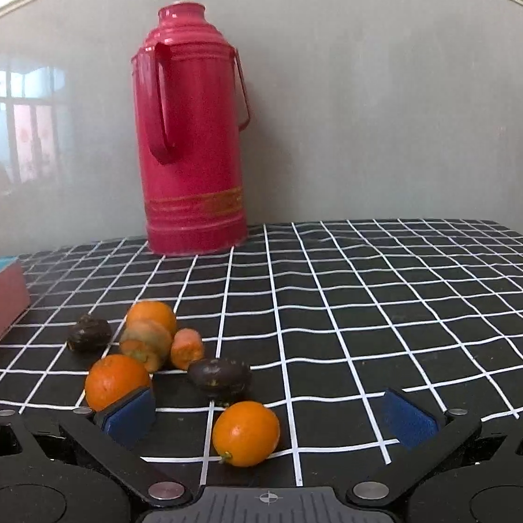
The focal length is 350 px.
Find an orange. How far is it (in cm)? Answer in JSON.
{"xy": [247, 431], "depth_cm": 15.0}
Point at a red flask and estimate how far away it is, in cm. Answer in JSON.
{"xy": [182, 68], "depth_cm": 33.4}
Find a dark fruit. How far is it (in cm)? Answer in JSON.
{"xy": [91, 334], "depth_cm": 24.7}
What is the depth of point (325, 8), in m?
0.416
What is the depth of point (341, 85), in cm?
48.0
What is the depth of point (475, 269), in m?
0.365
